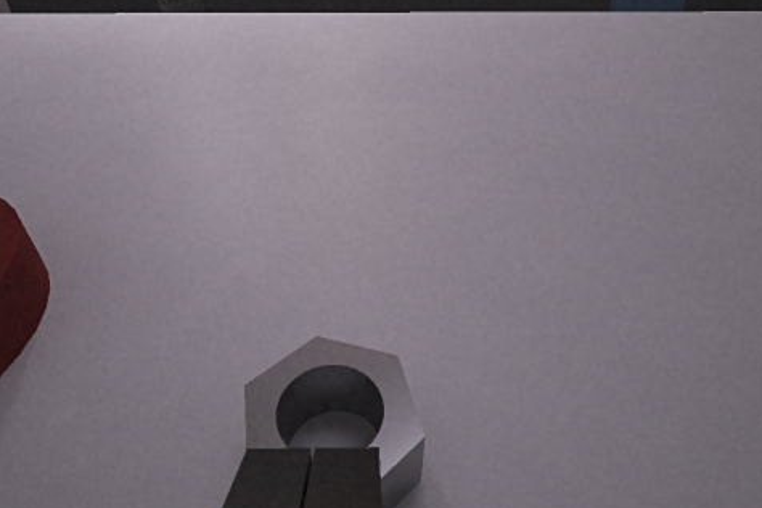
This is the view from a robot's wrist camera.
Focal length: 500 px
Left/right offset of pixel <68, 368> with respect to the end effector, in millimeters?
Left: 81 mm
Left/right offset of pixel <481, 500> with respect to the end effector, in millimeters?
Right: 37 mm
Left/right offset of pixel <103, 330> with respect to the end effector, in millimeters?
Left: 76 mm
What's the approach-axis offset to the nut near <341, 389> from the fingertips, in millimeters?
41 mm
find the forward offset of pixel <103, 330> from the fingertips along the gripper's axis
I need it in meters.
0.073 m
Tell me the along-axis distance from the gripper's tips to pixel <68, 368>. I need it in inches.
2.4 in
